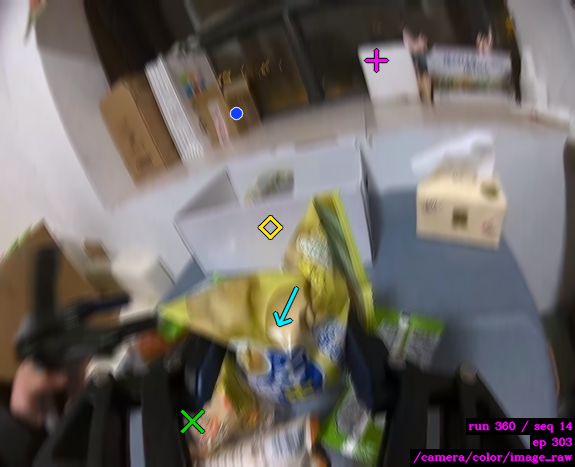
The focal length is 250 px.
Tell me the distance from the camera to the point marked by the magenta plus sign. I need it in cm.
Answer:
58.7 cm
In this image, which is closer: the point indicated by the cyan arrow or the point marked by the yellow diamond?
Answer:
the point indicated by the cyan arrow
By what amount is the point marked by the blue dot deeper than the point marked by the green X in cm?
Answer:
62.4 cm
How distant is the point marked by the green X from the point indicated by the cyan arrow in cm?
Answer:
18.5 cm
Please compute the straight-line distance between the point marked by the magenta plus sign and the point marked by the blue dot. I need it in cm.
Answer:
49.7 cm
